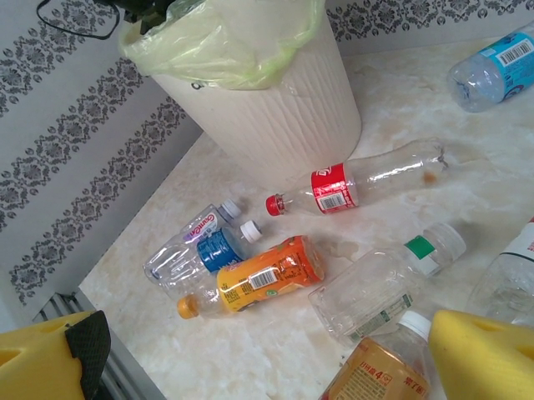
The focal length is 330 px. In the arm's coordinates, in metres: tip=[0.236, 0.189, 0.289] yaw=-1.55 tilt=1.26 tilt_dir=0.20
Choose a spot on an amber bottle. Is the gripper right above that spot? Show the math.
Amber bottle: at (380, 371)
Going straight down, the gripper lands: below the picture
Offset right in the picture ≈ -0.015 m
Offset up in the picture ≈ 0.044 m
Picture right, in the arm's axes = (cos(yaw), sin(yaw)) = (cos(-1.55), sin(-1.55)) = (0.021, -1.000)
Picture up, in the arm's axes = (-sin(yaw), cos(yaw)) = (1.000, 0.021)
Move = offset right * picture right + offset up * picture up = -0.015 * (0.021, -1.000) + 0.044 * (1.000, 0.021) = (0.044, 0.016) m
Target = tip + move = (0.236, 0.189) + (0.044, 0.016) = (0.280, 0.205) m
Length of the move = sqrt(0.044^2 + 0.016^2) = 0.047 m
Lined up (within 0.02 m)? 0.047 >= 0.02, so no
